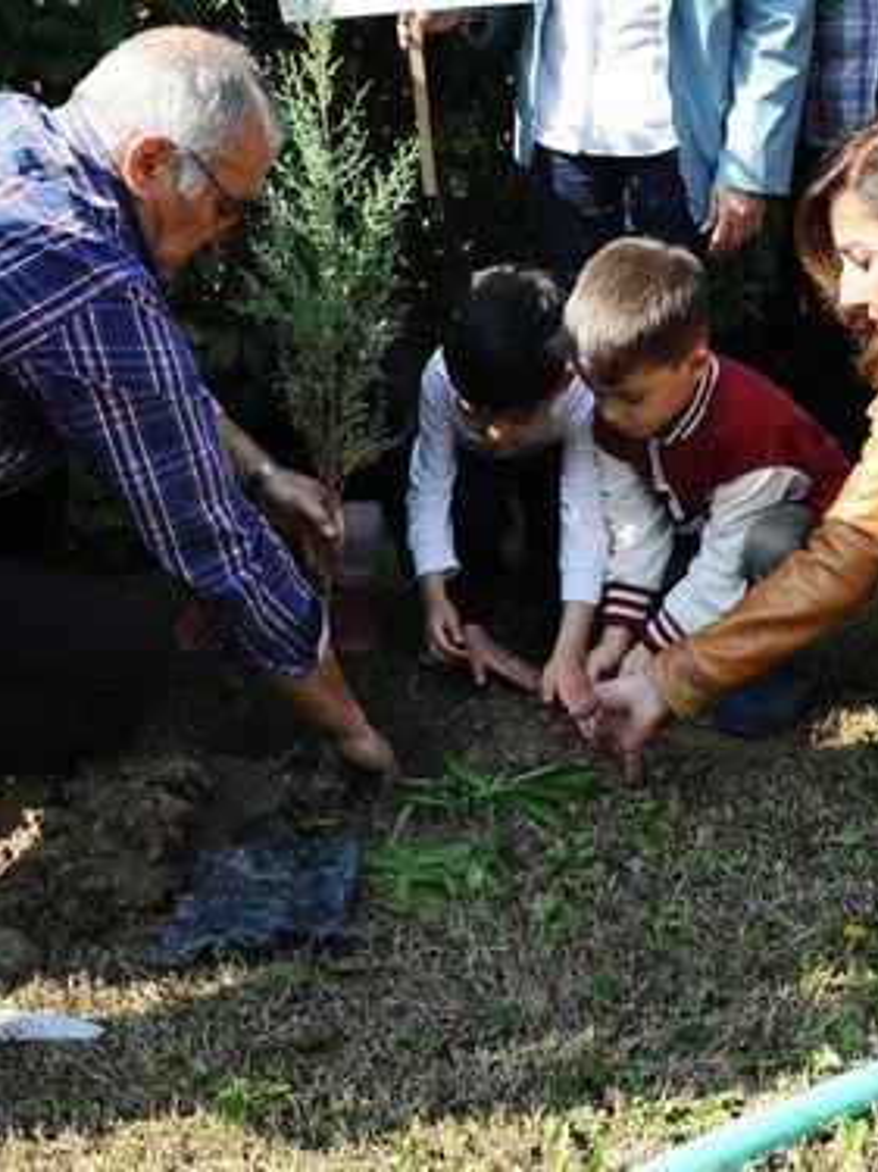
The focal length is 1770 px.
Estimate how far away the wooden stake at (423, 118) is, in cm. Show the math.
Edges: (413, 15), (429, 198)
Physical size ~ 39.8 cm
Size in the image = sqrt((429 - 413)**2 + (198 - 15)**2) = 184 px
Depth = focal length * physical size / size in the image = 1770 * 39.8 / 184 = 382.9 cm
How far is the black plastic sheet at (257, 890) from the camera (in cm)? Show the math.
Edges: (162, 929), (357, 892)
Physical size ~ 34.8 cm
Size in the image = sqrt((357 - 162)**2 + (929 - 892)**2) = 198 px
Depth = focal length * physical size / size in the image = 1770 * 34.8 / 198 = 311.1 cm
